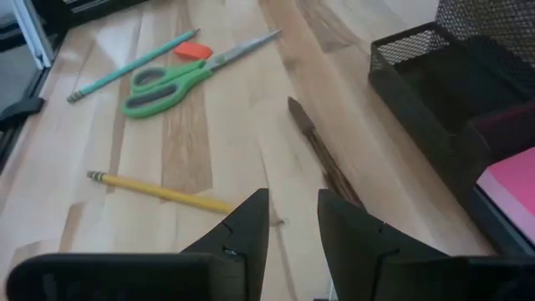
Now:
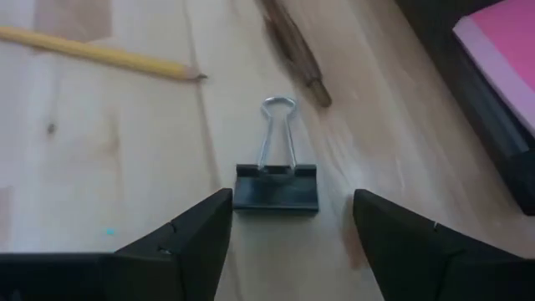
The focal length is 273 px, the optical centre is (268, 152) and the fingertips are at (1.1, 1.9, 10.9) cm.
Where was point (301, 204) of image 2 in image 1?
out of view
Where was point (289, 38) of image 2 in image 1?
[338, 182]
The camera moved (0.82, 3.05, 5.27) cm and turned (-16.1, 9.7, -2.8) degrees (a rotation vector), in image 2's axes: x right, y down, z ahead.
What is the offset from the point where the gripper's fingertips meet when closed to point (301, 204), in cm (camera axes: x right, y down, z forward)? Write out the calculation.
Same point in image 1: out of view, so can't triangulate
Depth ~ 10.5 cm
Right of the camera = (x - centre x) * depth / focal length = (301 - 268) * 10.5 / 273 = 1.3 cm
Down from the camera = (y - centre y) * depth / focal length = (204 - 152) * 10.5 / 273 = 2.0 cm
Offset = (right, down, depth) - fingertips = (1.3, 2.0, 10.5) - (1.1, 1.9, 10.9) = (0.2, 0.1, -0.4) cm
Between the fingers? yes
